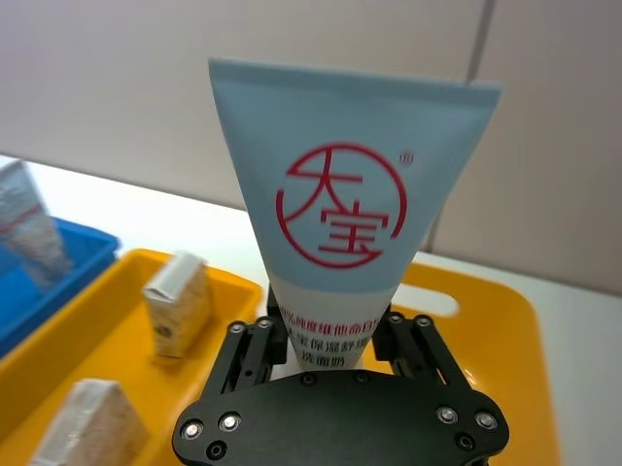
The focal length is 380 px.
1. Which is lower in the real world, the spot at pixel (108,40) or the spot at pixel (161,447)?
spot at pixel (161,447)
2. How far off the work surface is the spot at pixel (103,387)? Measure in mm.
114
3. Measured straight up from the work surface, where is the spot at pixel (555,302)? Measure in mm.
0
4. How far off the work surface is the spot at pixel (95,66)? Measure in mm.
208
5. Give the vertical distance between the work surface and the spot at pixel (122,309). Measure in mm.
23
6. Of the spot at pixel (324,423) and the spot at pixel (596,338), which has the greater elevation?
spot at pixel (324,423)
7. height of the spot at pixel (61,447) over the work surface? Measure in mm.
113
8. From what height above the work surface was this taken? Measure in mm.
384
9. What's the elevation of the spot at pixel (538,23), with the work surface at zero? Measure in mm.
314
